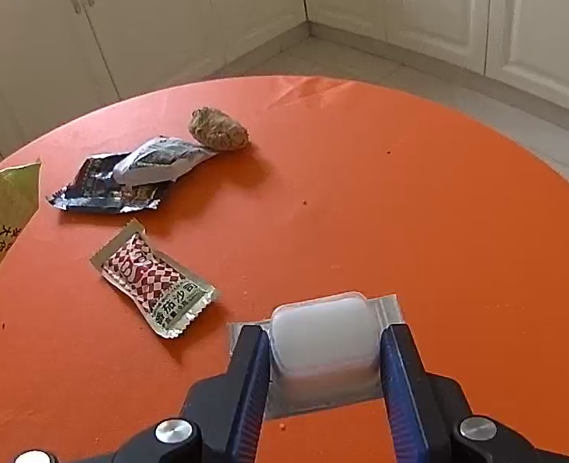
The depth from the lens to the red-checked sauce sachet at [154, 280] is 10.4 in.
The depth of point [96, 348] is 9.7 in.
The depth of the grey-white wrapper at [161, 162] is 12.5 in.
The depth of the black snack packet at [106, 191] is 12.8 in.
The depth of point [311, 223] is 11.1 in.
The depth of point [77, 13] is 50.6 in.
